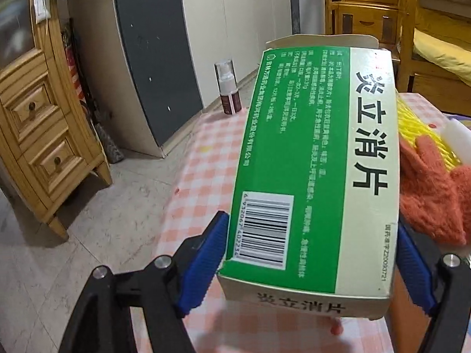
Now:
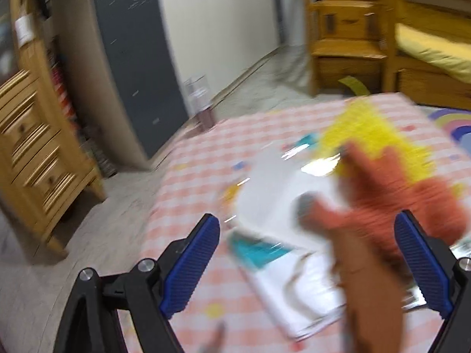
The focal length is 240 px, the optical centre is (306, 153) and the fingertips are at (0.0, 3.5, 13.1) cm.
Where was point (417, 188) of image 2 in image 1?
[453, 174]
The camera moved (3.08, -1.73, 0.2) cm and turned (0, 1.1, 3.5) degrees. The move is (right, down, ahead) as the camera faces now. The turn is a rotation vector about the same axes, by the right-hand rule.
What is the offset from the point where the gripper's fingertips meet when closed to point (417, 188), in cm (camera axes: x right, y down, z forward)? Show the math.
Same point in image 1: (453, 174)
Lens distortion: too large to triangulate
Estimated depth ≈ 18.0 cm
Right of the camera ≈ 9.1 cm
Down from the camera ≈ 2.9 cm
From the fingertips = (right, down, depth) - fingertips = (9.1, 2.9, 18.0) - (0.0, 3.5, 13.1) = (9.1, -0.6, 4.9) cm
Is that point where the fingertips would close? no
